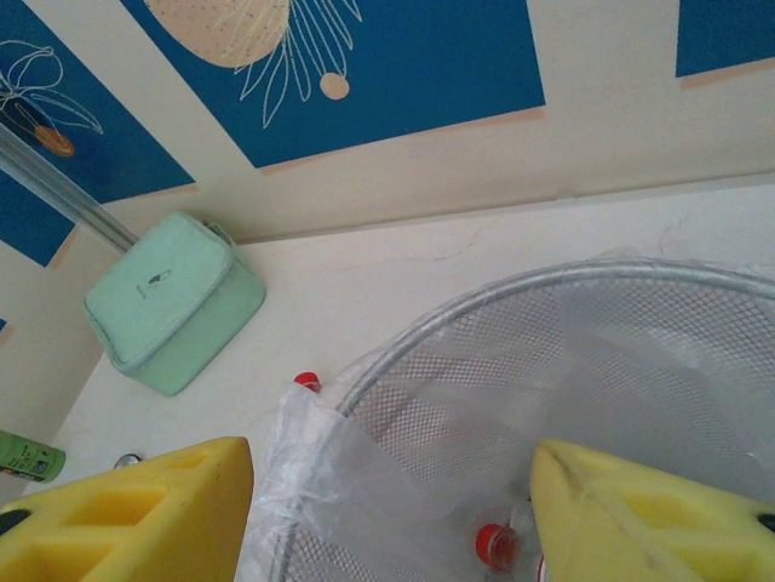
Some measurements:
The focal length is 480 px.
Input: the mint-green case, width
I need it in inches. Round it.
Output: approximately 9 inches
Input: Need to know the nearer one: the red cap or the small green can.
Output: the red cap
